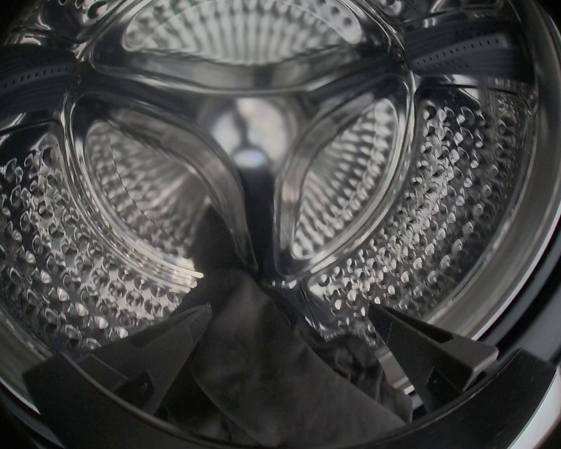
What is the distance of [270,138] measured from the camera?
6.20 inches

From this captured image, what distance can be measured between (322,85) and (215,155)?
13.6cm

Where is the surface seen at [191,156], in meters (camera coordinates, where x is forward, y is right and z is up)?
(0.154, -0.093, 0.070)

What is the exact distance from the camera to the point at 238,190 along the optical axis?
182mm

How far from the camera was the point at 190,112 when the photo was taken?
0.426ft

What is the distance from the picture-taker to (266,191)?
19.0 cm

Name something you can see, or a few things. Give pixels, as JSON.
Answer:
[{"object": "drum", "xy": [428, 188]}]

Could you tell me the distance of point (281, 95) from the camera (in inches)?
5.38

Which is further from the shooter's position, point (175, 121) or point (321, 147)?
point (321, 147)

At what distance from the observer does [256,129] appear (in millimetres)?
150

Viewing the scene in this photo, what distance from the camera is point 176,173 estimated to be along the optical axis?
0.535ft

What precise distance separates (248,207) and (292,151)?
3.22 inches

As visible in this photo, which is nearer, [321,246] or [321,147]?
[321,147]

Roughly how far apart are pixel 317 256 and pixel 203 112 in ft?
0.90

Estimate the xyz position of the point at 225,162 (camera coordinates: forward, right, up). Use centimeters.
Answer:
(16.1, -5.7, 6.4)

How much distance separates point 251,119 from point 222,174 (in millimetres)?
63

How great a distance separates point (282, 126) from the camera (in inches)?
6.07
